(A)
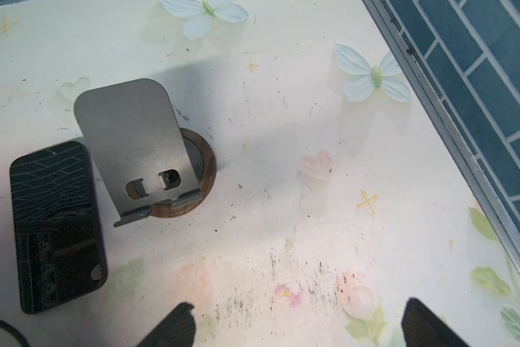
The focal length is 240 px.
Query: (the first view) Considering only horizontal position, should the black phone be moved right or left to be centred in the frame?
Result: right
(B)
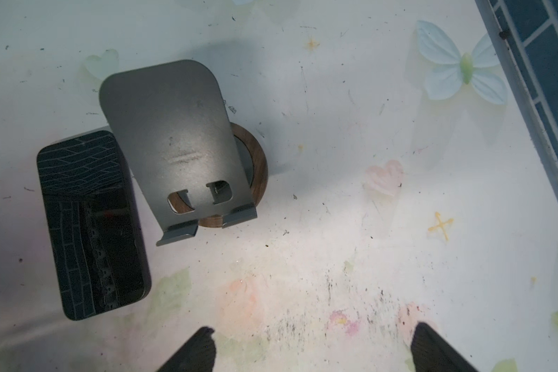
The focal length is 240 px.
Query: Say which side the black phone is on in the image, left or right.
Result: left
